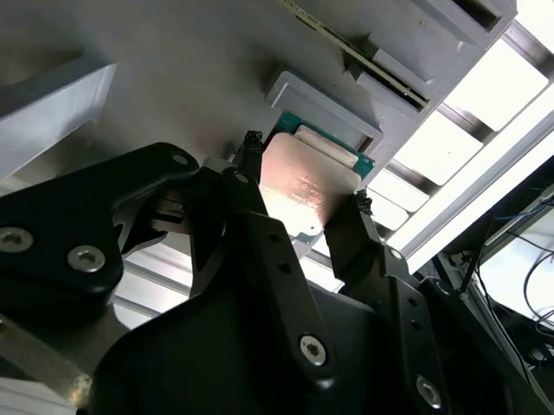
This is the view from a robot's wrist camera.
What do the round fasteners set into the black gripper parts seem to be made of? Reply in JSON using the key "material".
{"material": "metal"}
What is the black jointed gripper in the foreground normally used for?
It is normally used for grasping and holding objects.
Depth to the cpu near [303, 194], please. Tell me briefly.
About 14.4 cm.
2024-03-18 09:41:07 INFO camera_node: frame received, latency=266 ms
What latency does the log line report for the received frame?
The log line reports a latency of 266 ms.
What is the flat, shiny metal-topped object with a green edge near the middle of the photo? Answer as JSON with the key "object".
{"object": "computer processor (CPU)"}
